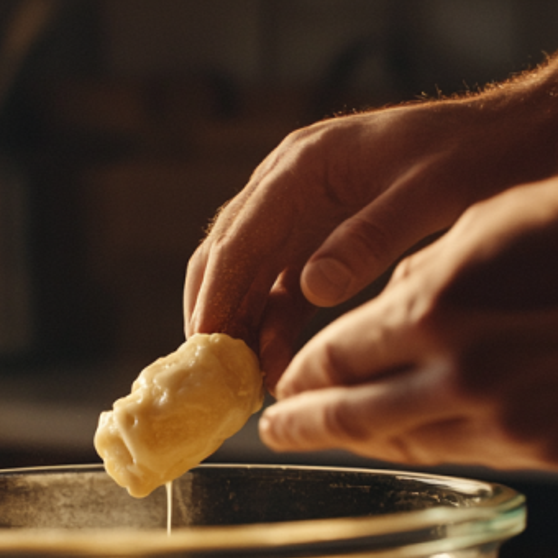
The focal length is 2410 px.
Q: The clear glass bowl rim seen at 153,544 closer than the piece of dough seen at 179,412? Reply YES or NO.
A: YES
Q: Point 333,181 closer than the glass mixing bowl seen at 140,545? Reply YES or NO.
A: NO
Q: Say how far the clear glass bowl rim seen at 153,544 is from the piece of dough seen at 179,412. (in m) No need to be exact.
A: Approx. 0.18 metres
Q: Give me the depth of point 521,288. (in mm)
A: Approx. 808 millimetres
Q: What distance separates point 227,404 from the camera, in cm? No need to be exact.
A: Approx. 94 centimetres
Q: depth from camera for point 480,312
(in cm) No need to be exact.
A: Approx. 81 centimetres
